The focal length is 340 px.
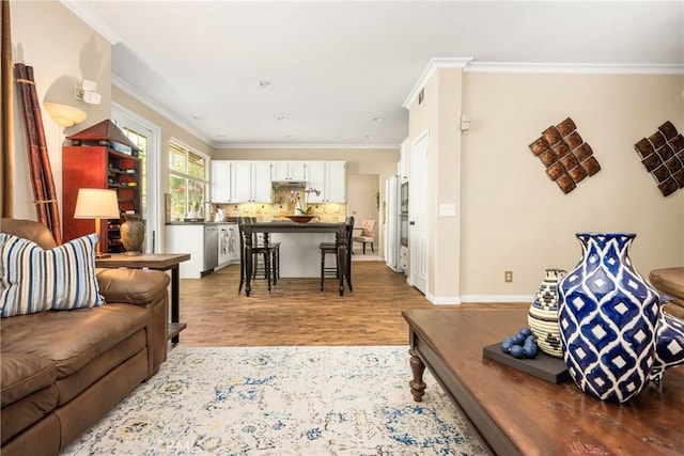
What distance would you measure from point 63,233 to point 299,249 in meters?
3.20

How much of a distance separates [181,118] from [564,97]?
5.81 metres

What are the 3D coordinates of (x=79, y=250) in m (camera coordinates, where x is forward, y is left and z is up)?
(1.77, 1.37, -0.12)

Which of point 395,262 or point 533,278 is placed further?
point 395,262

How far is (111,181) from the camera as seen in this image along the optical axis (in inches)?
119

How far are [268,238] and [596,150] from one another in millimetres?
4513

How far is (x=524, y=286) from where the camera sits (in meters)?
3.97

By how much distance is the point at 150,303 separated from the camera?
1908mm

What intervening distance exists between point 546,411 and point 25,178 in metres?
3.22

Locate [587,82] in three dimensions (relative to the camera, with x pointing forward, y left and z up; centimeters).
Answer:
(395, -286, 169)

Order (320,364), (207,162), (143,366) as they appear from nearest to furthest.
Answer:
(143,366), (320,364), (207,162)

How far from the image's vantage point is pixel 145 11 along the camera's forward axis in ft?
9.36

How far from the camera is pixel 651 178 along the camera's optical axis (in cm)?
396

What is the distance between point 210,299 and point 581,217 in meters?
4.49

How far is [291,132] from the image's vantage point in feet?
22.9

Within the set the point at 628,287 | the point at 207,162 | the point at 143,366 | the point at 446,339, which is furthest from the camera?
the point at 207,162

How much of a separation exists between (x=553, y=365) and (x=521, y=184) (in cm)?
331

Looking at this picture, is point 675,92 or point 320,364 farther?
point 675,92

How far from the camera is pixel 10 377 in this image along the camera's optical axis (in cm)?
102

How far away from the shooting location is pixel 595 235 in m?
0.94

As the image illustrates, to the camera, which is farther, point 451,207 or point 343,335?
point 451,207

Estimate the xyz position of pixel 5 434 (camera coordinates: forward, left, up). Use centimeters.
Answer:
(102, 101, -62)

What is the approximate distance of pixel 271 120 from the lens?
19.9ft
